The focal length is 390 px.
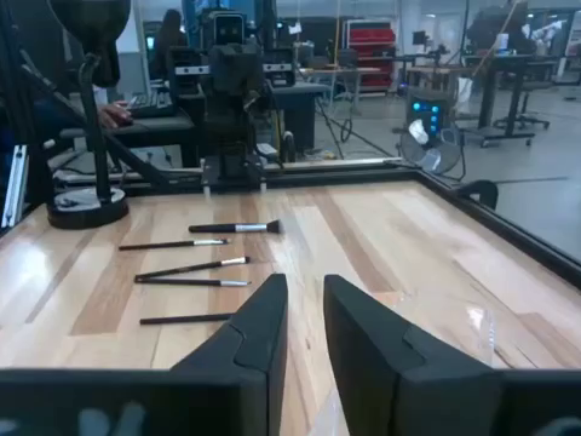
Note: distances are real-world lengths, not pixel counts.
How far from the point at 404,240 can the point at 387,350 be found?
0.506 meters

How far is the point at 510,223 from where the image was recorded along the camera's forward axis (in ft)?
1.866

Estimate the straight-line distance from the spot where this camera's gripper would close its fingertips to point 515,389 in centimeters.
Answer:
7.5

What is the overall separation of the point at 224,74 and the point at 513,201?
298.9 centimetres

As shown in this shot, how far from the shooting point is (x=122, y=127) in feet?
3.382

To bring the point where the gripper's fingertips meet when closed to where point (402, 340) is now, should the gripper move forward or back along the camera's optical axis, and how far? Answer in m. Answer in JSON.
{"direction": "back", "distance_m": 0.041}

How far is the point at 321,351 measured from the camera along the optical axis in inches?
13.66

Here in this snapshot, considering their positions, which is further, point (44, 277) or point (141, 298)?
point (44, 277)

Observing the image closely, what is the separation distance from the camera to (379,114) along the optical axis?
4207 millimetres

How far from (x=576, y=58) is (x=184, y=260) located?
516.3 centimetres

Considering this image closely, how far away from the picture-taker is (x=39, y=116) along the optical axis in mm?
666

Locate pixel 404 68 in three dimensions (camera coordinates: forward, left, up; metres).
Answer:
(4.084, -1.161, 1.528)

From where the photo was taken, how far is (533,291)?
0.437m

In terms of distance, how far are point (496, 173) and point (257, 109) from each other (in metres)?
3.374

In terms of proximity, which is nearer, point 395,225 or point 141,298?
point 141,298

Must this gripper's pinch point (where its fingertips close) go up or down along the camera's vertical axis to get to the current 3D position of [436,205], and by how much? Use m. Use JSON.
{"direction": "up", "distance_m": 0.040}

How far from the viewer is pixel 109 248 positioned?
20.68 inches

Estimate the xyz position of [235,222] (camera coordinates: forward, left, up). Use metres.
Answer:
(0.608, 0.087, -0.007)

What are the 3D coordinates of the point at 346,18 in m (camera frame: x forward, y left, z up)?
(3.955, -0.555, 1.990)

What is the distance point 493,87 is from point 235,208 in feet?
13.927

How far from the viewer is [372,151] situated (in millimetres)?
3361

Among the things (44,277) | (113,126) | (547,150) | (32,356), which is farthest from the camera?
(547,150)

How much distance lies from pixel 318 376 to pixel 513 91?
15.171 ft

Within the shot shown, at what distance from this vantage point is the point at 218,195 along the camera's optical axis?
2.357 ft

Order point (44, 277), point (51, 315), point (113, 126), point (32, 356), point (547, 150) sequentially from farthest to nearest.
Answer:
point (547, 150)
point (113, 126)
point (44, 277)
point (51, 315)
point (32, 356)

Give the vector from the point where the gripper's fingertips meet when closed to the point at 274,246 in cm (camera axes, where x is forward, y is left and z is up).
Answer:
(42.6, 2.7, -2.0)
